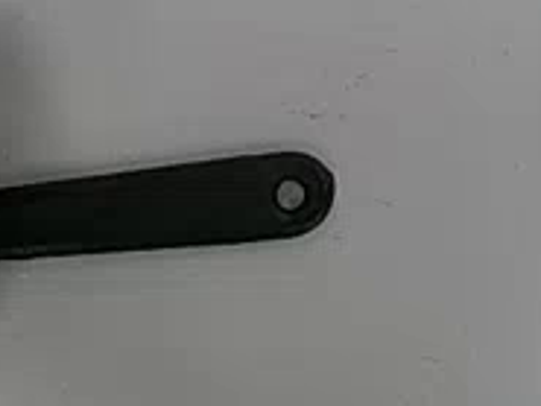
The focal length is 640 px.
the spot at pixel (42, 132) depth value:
7.1 inches
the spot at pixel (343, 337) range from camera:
8.0 inches
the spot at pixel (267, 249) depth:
7.7 inches
